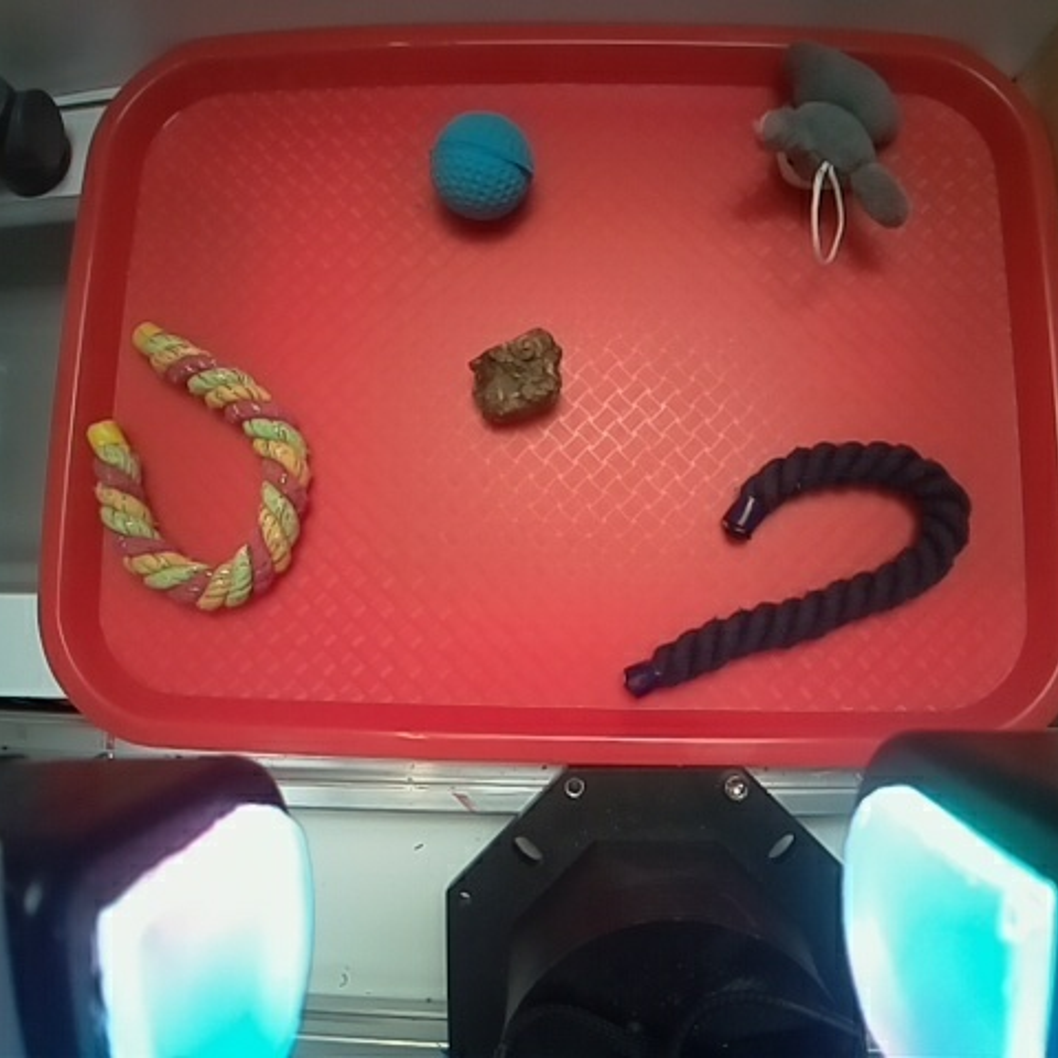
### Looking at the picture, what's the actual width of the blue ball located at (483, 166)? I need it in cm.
4.0 centimetres

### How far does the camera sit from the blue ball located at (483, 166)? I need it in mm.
280 millimetres

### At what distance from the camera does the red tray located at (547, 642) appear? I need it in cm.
29.5 centimetres

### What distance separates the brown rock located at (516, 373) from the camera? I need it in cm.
28.8 centimetres

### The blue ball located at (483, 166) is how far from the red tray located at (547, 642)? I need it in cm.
19.0 centimetres

